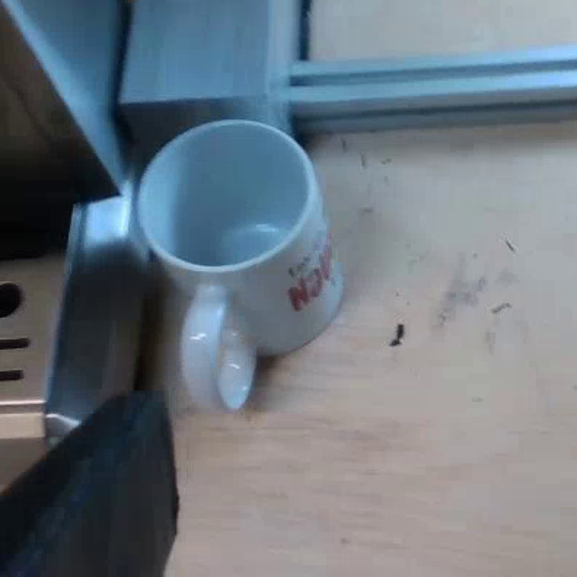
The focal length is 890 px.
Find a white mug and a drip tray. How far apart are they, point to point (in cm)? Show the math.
White mug: pixel (230, 204), depth: about 45.5 cm
Drip tray: pixel (5, 351), depth: about 41.9 cm
Offset across the image: about 12.2 cm
Depth offset = 45.5 - 41.9 = 3.6 cm
Total distance = sqrt(offset across the image^2 + depth offset^2) = sqrt(12.2^2 + 3.6^2) = 12.7 cm
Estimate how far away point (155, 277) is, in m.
0.498
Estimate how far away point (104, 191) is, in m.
0.457
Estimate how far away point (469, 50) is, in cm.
55.9
